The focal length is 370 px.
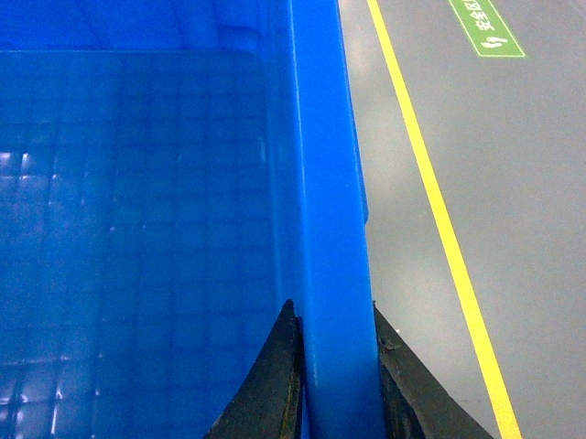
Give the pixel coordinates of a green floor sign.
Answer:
(485, 27)

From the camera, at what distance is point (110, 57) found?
0.281 m

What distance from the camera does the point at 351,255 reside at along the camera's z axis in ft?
0.273

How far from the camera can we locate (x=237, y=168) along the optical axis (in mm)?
265

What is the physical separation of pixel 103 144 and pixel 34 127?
0.196ft

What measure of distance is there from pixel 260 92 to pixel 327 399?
258 millimetres

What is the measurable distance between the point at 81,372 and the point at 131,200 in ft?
0.356

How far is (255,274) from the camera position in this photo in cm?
24.9

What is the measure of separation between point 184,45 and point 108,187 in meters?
0.129

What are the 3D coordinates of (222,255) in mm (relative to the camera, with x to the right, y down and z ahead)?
(-50, 19, 238)

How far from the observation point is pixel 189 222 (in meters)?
0.241

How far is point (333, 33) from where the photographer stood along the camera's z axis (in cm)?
10.5

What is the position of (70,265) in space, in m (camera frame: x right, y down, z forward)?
(-0.147, 0.025, 0.235)

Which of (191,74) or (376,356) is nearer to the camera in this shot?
(376,356)

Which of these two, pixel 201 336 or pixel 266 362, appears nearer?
pixel 266 362

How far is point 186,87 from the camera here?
0.274 m

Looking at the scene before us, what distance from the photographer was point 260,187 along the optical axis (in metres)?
0.271
